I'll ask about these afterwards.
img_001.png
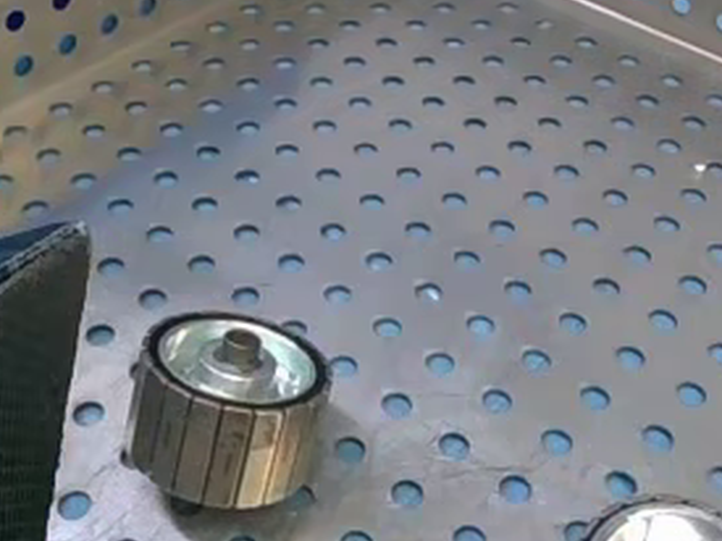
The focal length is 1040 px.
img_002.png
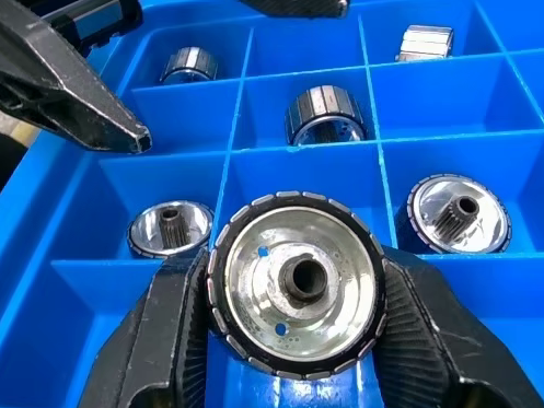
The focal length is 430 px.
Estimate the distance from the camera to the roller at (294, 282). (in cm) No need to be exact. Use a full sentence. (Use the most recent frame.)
In camera coordinates, the roller at (294, 282) has a depth of 8 centimetres.

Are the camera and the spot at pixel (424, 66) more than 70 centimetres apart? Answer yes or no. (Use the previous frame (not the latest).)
No

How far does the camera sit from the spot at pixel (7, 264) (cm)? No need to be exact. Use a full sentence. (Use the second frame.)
Seen from the camera, the spot at pixel (7, 264) lies at a depth of 12 centimetres.

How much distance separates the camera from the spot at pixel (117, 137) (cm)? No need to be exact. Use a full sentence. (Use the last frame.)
Judging by eye, the spot at pixel (117, 137) is 10 centimetres from the camera.

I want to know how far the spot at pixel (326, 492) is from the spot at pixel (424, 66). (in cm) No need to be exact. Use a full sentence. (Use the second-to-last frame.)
The spot at pixel (326, 492) and the spot at pixel (424, 66) are 15 centimetres apart.

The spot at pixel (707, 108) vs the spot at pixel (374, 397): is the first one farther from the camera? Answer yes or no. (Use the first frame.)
Yes

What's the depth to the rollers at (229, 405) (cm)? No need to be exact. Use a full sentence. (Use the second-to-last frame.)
Along the camera's viewing axis, the rollers at (229, 405) are 18 centimetres out.

